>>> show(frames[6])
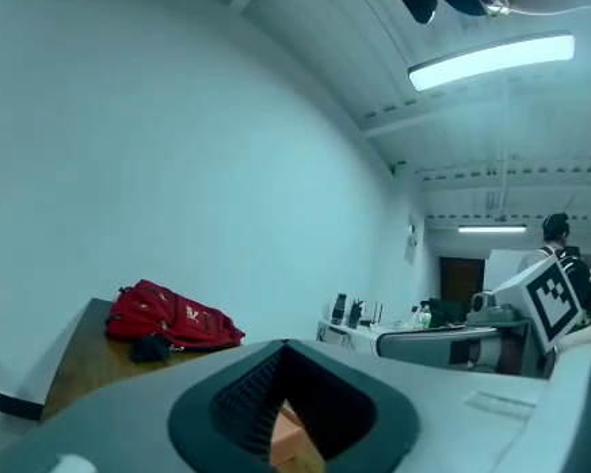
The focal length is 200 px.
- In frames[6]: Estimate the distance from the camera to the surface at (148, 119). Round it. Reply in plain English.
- I'd say 74cm.
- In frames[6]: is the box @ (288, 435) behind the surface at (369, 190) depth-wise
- no
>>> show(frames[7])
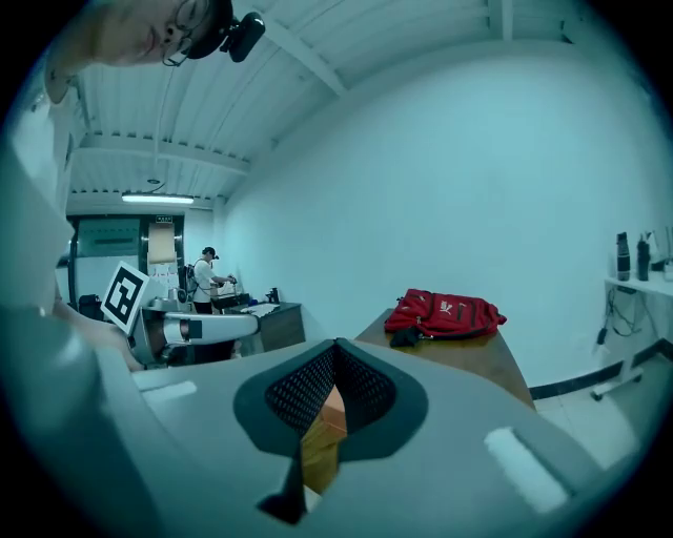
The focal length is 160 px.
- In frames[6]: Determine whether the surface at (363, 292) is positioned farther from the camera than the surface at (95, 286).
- yes
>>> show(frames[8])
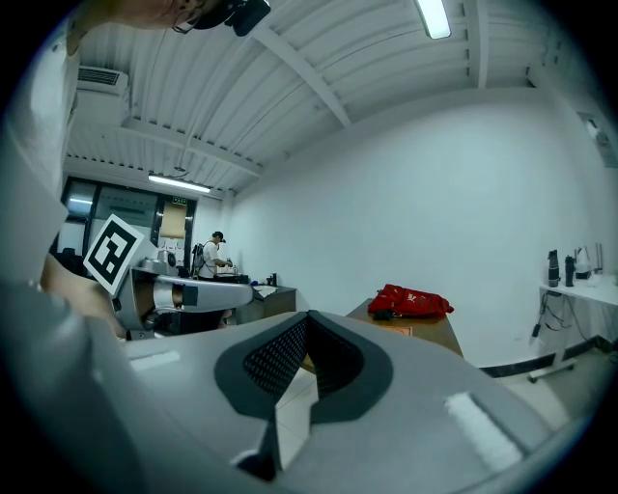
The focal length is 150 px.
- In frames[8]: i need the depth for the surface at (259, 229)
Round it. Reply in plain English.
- I'd say 240cm.
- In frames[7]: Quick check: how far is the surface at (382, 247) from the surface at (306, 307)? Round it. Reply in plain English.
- Straight line: 92cm.
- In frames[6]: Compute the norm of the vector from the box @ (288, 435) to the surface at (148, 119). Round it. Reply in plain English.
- They're about 120cm apart.
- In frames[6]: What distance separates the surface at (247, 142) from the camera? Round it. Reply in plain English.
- 112cm.
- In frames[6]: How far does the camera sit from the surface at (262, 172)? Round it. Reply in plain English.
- It's about 120cm away.
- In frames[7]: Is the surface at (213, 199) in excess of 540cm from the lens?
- no
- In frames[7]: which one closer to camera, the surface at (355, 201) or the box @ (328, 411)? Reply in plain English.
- Going with the box @ (328, 411).
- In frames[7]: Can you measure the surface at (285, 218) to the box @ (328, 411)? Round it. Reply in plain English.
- approx 165cm
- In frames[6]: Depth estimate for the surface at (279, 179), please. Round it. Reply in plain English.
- Approximately 129cm.
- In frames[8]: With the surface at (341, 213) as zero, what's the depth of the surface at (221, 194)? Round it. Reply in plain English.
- Around 194cm deeper.
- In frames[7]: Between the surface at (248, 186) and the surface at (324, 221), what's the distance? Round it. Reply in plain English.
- My estimate is 174cm.
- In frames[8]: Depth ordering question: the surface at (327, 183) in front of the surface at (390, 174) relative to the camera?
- no
